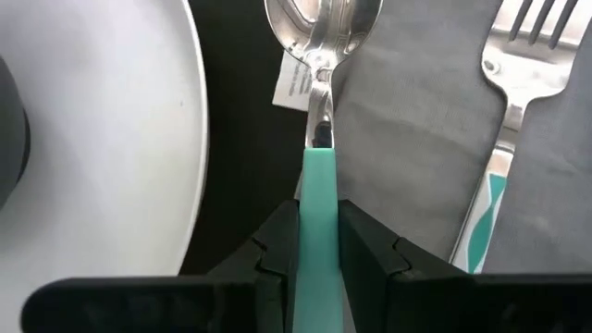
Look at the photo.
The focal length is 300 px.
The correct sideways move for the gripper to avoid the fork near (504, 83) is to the left.
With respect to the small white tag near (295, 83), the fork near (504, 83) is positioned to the right in the frame.
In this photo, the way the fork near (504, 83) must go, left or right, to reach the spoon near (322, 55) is left.
